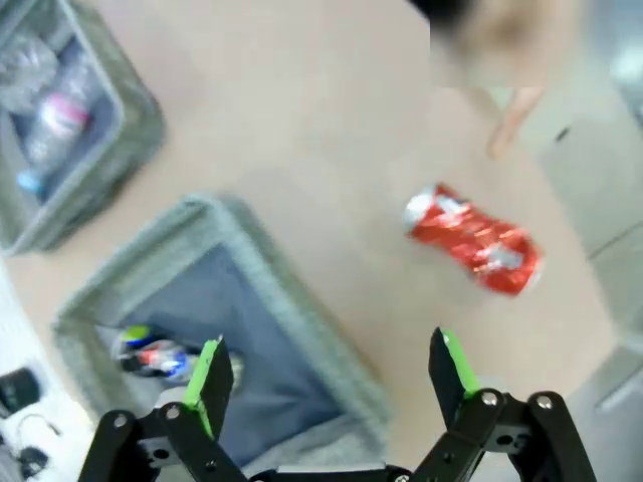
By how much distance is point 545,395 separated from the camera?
8.9cm

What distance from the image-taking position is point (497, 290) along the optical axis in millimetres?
294

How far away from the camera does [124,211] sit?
35.4 cm

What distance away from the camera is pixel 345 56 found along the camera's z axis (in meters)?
0.331

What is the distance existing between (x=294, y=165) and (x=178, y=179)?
0.394 ft

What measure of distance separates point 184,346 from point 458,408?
0.957 ft

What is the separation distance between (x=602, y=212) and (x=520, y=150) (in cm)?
122.4

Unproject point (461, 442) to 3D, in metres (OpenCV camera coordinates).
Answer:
(0.035, 0.048, 0.077)

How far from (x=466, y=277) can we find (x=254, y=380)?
227mm

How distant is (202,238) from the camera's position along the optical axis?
0.337m

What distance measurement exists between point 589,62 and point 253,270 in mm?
1636

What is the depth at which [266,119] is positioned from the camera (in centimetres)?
33.9

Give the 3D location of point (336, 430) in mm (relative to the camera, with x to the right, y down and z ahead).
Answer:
(17, 176, 327)

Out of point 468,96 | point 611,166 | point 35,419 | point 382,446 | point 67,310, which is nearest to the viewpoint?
point 382,446

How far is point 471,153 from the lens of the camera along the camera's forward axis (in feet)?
1.060

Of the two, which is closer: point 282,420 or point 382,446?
point 382,446

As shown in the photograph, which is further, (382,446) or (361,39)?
(361,39)

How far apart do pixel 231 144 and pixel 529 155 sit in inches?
11.74

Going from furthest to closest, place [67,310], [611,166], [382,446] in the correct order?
[611,166] → [67,310] → [382,446]

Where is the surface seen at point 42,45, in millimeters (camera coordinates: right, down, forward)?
(-358, -265, 321)

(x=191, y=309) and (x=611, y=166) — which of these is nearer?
(x=191, y=309)

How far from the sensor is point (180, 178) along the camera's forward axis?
34.8 centimetres

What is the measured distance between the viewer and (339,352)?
0.296 meters
